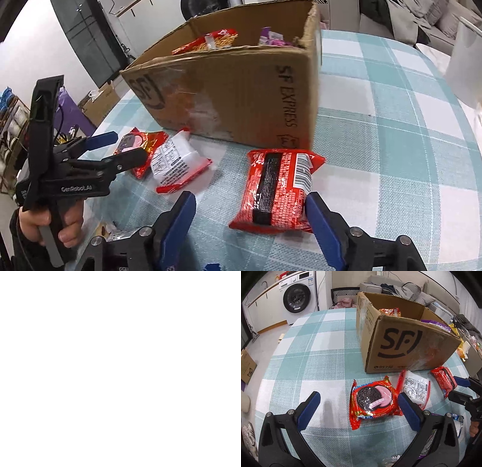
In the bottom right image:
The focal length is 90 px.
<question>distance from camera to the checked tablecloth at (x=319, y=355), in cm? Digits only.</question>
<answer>22</answer>
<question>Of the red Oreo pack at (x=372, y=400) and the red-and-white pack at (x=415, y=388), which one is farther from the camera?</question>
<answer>red-and-white pack</answer>
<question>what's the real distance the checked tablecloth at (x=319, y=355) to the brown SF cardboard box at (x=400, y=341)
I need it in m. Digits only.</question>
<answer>0.19</answer>
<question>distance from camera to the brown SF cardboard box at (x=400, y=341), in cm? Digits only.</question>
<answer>12</answer>
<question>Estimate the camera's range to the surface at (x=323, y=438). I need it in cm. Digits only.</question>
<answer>11</answer>
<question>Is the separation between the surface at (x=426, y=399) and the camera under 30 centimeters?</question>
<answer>Yes.</answer>
